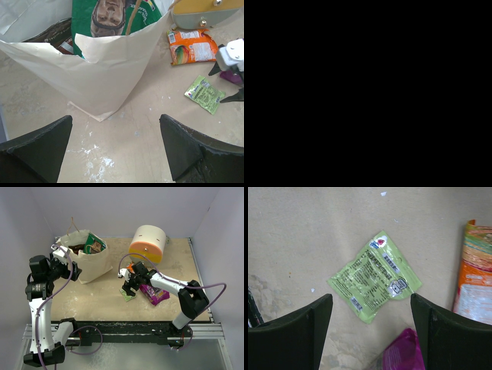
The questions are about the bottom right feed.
Query: Report the depth value at the light-green packet at <376, 276>. A rough figure will do. Tell me briefly.
Result: About 20 centimeters.
Query: Report the depth value at the spot at <485, 252>. A rough figure will do. Tell me briefly.
Result: About 17 centimeters.
Query: Report the depth value at the spot at <404, 228>. A rough figure will do. Tell me briefly.
Result: About 20 centimeters.
Query: Report the depth value at the spot at <308, 262>. A rough figure will do. Tell me briefly.
Result: About 21 centimeters.
Query: Report the depth value at the spot at <445, 332>. A rough figure will do. Tell me briefly.
Result: About 8 centimeters.
